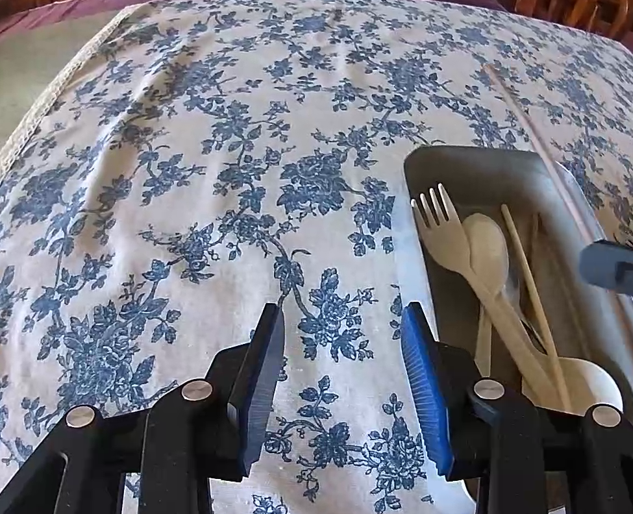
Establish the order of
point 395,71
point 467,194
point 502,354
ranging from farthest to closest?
point 395,71
point 467,194
point 502,354

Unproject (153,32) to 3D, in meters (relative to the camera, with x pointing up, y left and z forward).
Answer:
(0.300, 0.231, 0.454)

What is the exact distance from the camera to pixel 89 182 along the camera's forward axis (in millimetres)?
281

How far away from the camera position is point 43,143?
1.038ft

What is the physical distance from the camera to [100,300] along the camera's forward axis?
225 mm

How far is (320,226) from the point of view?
0.265 m

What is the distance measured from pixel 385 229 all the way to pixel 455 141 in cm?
12.6

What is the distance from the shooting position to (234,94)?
35.4 cm

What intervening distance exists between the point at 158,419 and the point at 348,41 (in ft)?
1.563

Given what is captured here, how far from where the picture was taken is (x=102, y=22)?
505mm

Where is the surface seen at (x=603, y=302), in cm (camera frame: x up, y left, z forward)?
(-3.2, -16.9, 19.2)

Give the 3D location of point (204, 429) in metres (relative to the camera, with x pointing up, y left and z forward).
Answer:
(-0.034, 0.022, 0.071)

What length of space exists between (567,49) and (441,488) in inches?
25.73

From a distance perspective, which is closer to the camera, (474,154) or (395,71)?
(474,154)

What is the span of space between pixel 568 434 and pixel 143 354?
0.207 meters

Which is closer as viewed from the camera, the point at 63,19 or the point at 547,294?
the point at 547,294

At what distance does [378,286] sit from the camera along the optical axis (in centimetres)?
23.8

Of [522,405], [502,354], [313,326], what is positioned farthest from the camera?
[313,326]

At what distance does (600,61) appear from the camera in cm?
48.4

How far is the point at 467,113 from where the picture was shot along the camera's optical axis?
347mm

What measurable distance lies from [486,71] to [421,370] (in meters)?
0.441

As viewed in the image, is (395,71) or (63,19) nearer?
(395,71)

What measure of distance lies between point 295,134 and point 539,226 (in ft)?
0.687
